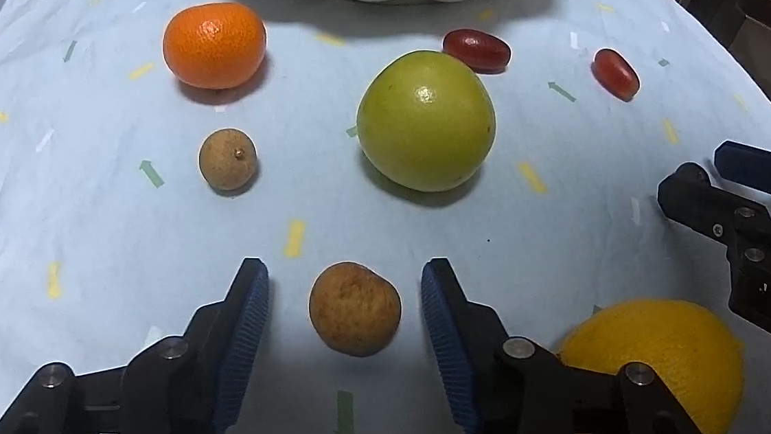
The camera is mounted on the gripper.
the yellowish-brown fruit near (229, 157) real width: 21 mm
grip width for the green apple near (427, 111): 45 mm
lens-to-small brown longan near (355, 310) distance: 109 mm
